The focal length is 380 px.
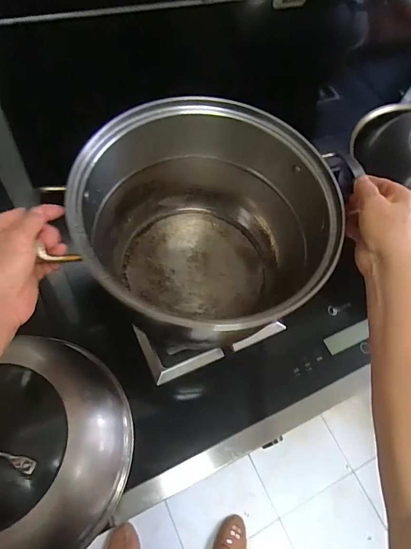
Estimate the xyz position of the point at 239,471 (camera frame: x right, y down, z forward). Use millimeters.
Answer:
(109, 620, 1189)

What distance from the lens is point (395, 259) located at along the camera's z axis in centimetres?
34.7

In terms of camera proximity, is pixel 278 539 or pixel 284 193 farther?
pixel 278 539

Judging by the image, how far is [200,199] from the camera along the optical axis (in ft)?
1.998

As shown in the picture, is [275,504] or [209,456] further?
[275,504]

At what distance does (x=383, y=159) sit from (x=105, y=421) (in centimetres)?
61.3

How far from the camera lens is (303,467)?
3.879 ft

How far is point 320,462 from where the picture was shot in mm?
1172

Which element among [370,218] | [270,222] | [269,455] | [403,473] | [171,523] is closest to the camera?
[403,473]

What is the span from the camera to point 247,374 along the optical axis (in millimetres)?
787

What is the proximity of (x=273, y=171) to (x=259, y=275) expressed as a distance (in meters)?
0.157

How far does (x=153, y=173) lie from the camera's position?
0.562 metres

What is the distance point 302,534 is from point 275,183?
1117 millimetres

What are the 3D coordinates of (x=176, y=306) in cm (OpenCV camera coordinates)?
(-4.2, 4.7, 54.6)

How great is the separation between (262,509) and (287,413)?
826 mm

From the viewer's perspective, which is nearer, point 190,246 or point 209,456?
point 209,456

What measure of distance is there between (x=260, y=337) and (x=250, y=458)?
784 mm

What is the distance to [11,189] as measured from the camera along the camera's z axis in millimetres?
570

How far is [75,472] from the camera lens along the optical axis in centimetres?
40.3

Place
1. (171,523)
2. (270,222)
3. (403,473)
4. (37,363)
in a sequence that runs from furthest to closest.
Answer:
(171,523) → (270,222) → (37,363) → (403,473)

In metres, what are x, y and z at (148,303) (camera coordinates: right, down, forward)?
(-0.083, 0.042, 0.544)

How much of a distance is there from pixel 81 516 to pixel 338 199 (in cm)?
45.2

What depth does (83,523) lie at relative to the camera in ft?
1.348
